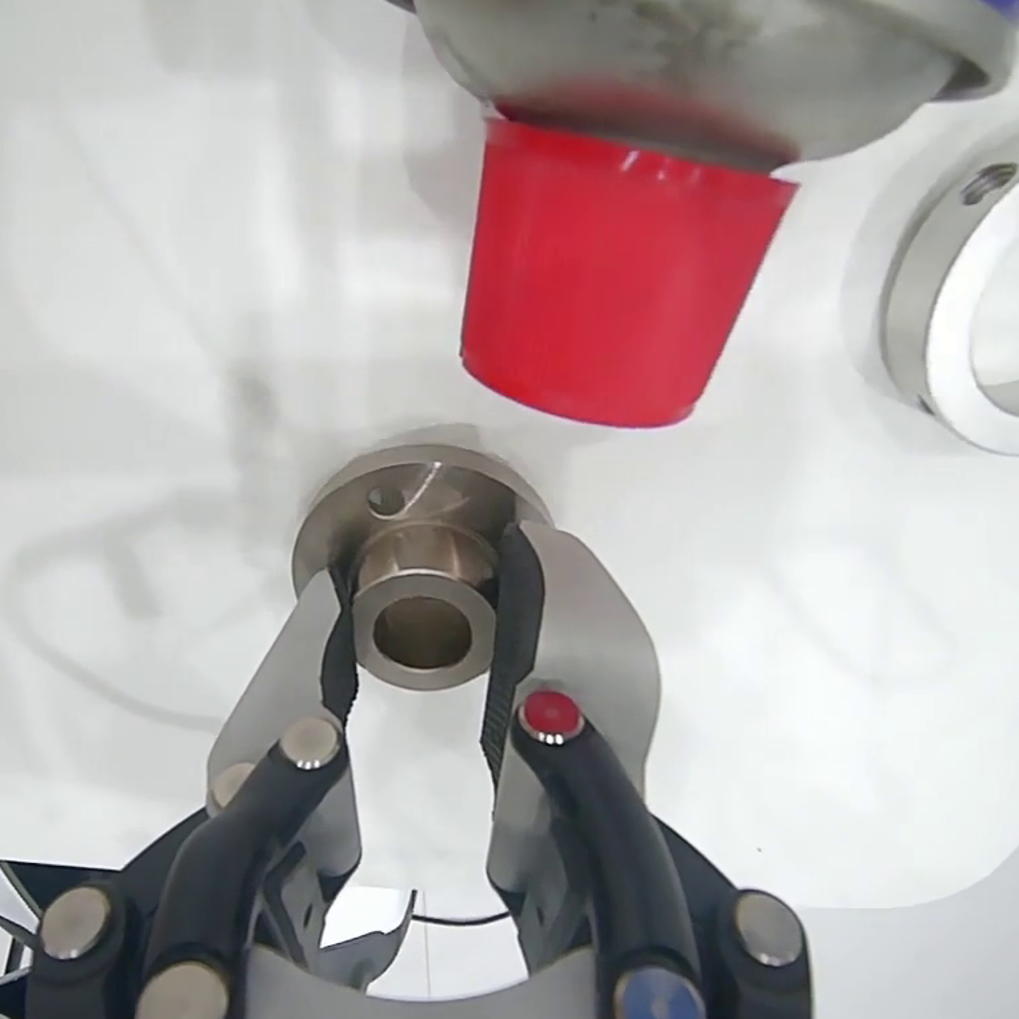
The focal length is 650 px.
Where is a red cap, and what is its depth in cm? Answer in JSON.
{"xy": [616, 264], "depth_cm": 6.6}
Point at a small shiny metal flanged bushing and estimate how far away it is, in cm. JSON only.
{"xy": [415, 523], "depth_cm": 12.7}
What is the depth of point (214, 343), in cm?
12.4
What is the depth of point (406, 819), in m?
0.208
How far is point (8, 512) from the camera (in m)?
0.151
